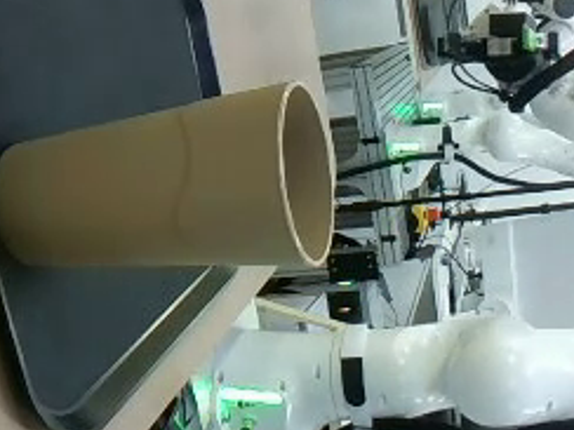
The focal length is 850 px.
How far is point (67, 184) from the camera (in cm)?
39.7
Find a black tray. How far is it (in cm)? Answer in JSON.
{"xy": [62, 45], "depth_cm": 48.9}
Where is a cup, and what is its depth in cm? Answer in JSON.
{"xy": [217, 182], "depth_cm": 36.5}
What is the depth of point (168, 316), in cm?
60.4
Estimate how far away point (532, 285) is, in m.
2.41
